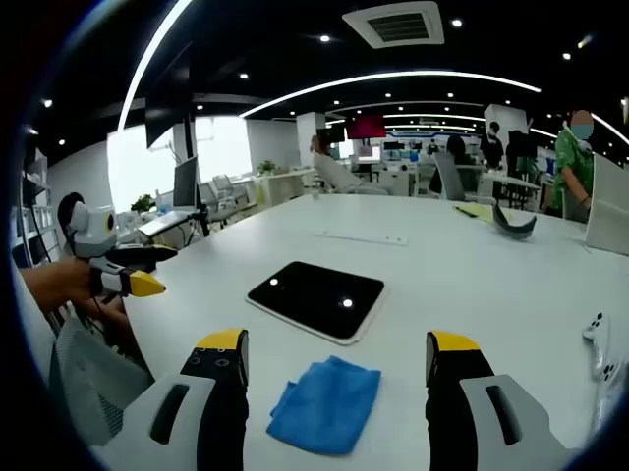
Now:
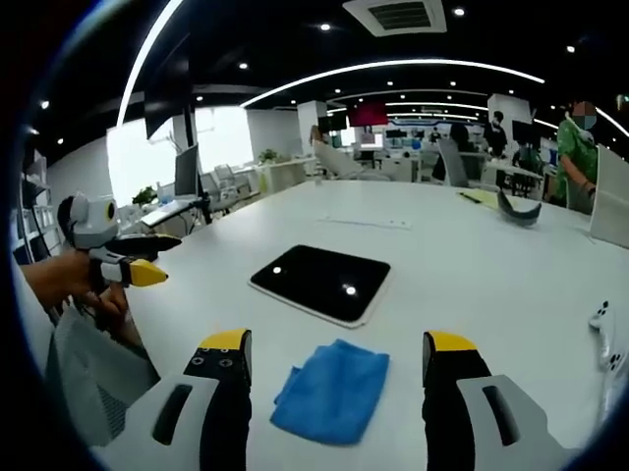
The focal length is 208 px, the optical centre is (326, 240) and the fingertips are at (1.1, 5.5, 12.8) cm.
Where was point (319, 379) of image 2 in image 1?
[314, 394]
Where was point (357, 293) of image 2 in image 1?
[353, 307]
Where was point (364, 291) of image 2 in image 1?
[358, 309]
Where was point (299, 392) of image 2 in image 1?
[294, 405]
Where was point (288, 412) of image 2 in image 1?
[283, 425]
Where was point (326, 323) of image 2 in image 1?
[321, 340]
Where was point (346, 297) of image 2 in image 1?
[341, 314]
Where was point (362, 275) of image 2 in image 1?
[356, 292]
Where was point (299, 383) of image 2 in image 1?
[294, 397]
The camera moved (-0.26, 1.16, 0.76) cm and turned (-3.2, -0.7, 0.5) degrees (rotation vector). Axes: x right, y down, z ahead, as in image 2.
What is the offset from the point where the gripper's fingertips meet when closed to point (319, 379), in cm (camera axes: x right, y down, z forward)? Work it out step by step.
In image 1: (314, 394)
Lens distortion: too large to triangulate
Depth ≈ 17.6 cm
Right of the camera ≈ -0.7 cm
Down from the camera ≈ 14.2 cm
From the fingertips = (right, down, depth) − fingertips = (-0.7, 14.2, 17.6) − (1.1, 5.5, 12.8) = (-1.8, 8.7, 4.8) cm
Between the fingers? no
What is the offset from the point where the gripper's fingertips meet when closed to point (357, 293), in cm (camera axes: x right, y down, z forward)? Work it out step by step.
In image 1: (353, 307)
Lens distortion: small
Corrected for the turn = (353, 307) rotated by (3.2, 0.7, -0.5) degrees = (356, 294)
Disparity in x = 356 − 357 = -1 px, too small to triangulate
Depth ≈ 31.4 cm
Right of the camera ≈ 4.8 cm
Down from the camera ≈ 8.3 cm
From the fingertips = (right, down, depth) − fingertips = (4.8, 8.3, 31.4) − (1.1, 5.5, 12.8) = (3.7, 2.8, 18.6) cm
Between the fingers? no
